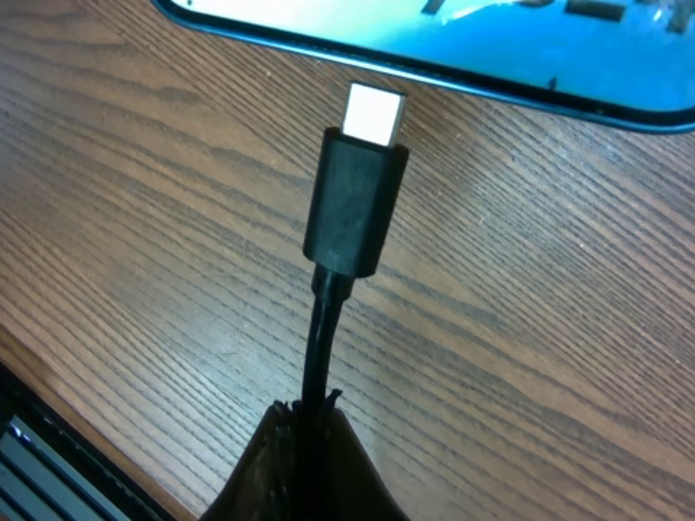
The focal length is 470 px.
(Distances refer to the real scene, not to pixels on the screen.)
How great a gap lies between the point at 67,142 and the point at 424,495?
0.865ft

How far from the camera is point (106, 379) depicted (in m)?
0.261

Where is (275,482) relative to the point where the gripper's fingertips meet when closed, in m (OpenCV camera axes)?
(-0.003, -0.004, -0.031)

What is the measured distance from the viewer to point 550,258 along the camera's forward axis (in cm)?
21.0

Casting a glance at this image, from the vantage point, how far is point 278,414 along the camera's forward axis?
0.280ft

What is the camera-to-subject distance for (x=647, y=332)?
20.7 centimetres

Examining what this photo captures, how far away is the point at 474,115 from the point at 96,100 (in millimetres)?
192

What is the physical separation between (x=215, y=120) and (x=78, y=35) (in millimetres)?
91

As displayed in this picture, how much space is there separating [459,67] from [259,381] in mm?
216

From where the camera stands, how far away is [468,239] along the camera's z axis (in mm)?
215

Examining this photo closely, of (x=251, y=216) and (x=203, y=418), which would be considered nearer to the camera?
(x=251, y=216)

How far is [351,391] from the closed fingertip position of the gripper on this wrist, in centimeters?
14.3

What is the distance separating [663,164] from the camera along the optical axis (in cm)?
19.7

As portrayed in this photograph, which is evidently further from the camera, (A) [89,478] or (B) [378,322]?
(A) [89,478]

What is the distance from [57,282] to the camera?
0.850 feet

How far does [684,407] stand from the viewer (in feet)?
0.685

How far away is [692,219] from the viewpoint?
198mm

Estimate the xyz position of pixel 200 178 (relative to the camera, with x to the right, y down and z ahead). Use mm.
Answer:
(-75, -42, 235)

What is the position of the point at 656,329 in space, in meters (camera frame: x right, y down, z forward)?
(0.131, 0.029, 0.206)

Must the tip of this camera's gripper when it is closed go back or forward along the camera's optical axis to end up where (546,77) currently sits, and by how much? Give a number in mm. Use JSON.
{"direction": "back", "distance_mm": 42}

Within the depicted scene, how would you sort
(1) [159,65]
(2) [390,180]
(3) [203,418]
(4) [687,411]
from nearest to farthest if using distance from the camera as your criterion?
(2) [390,180] < (4) [687,411] < (1) [159,65] < (3) [203,418]

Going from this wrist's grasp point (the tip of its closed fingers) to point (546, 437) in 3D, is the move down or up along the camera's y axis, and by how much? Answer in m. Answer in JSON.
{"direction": "down", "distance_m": 0.047}

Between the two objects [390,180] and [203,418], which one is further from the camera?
[203,418]

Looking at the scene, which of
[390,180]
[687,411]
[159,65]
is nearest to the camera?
[390,180]

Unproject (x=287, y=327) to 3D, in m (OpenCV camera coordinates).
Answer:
(-0.031, 0.034, 0.236)

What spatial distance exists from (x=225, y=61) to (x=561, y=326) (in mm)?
199

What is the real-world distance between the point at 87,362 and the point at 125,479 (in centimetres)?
7.2
